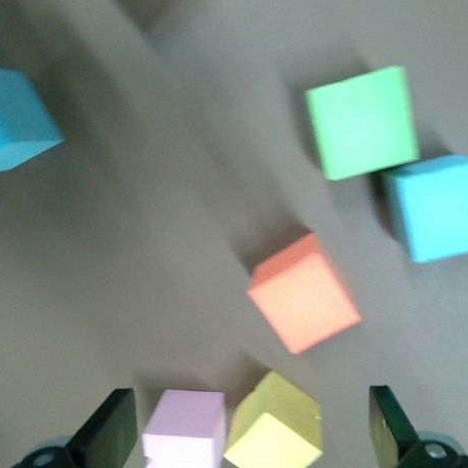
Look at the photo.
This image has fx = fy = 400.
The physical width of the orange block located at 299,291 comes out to 62 mm.
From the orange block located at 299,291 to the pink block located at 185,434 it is 159 mm.
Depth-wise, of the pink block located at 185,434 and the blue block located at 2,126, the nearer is the blue block.
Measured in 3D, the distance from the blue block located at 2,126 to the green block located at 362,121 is 246 mm.
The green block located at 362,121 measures 64 mm across.
